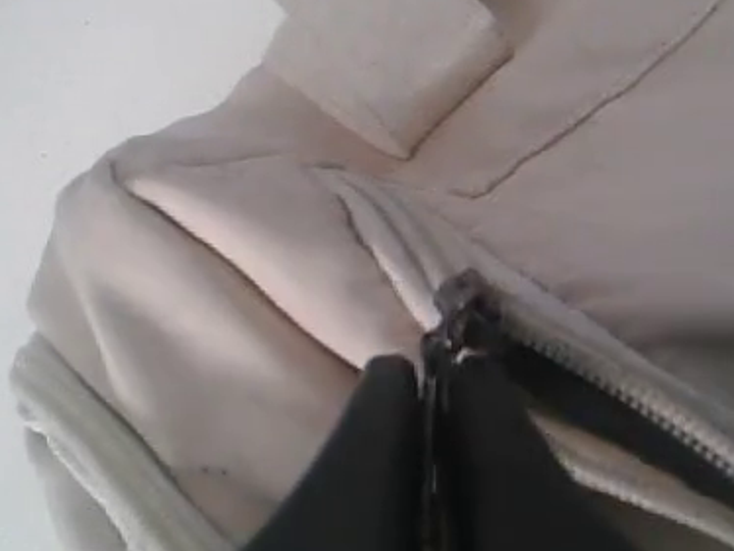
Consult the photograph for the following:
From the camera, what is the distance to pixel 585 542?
0.079 m

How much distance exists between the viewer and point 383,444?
9.5cm

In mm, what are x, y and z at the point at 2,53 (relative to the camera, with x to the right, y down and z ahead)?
(-174, -107, 467)

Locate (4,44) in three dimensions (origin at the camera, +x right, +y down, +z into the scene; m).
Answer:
(-0.174, -0.112, 0.468)

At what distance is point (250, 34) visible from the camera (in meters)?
0.390

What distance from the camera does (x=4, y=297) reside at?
1.500ft

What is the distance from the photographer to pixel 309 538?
8.1cm

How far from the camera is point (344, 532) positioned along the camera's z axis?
0.266 feet

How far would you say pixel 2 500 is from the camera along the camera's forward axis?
43.9cm

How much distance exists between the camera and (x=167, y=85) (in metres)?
0.407

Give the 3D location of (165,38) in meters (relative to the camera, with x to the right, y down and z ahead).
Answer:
(-0.086, -0.102, 0.411)

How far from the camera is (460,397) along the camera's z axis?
0.104 meters
